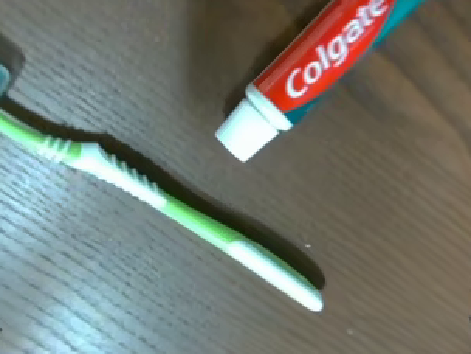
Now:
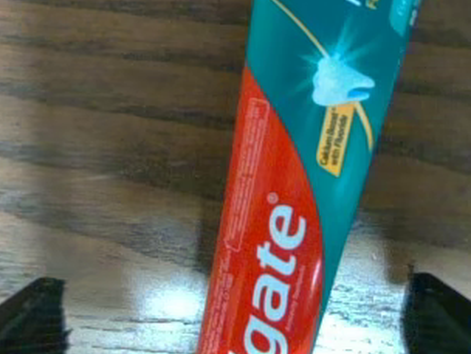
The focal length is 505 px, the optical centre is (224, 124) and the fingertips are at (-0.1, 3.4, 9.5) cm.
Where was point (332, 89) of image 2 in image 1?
out of view
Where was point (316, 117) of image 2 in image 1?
out of view
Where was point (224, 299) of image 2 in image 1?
[332, 21]
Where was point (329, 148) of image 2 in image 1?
out of view
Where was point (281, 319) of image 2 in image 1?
[350, 43]
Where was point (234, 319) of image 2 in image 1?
[331, 31]
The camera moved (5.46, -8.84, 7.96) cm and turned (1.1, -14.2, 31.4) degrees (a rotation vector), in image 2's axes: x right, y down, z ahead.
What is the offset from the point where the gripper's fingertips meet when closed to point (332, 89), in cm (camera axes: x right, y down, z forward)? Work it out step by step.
Match in image 1: out of view, so can't triangulate
Depth by eye ≈ 8.0 cm
Right of the camera = (x - centre x) * depth / focal length = (332 - 224) * 8.0 / 505 = 1.7 cm
Down from the camera = (y - centre y) * depth / focal length = (89 - 124) * 8.0 / 505 = -0.6 cm
From the fingertips = (right, down, depth) - fingertips = (1.7, -0.6, 8.0) - (-0.1, 3.4, 9.5) = (1.8, -4.0, -1.5) cm
If I closed now, would that point be between the fingertips? no
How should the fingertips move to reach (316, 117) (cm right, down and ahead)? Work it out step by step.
Match in image 1: out of view, so can't triangulate
Depth by eye ≈ 8.0 cm
Right of the camera = (x - centre x) * depth / focal length = (316 - 224) * 8.0 / 505 = 1.5 cm
Down from the camera = (y - centre y) * depth / focal length = (117 - 124) * 8.0 / 505 = -0.1 cm
From the fingertips = (right, down, depth) - fingertips = (1.5, -0.1, 8.0) - (-0.1, 3.4, 9.5) = (1.6, -3.5, -1.5) cm
If I closed now, would that point be between the fingertips? no
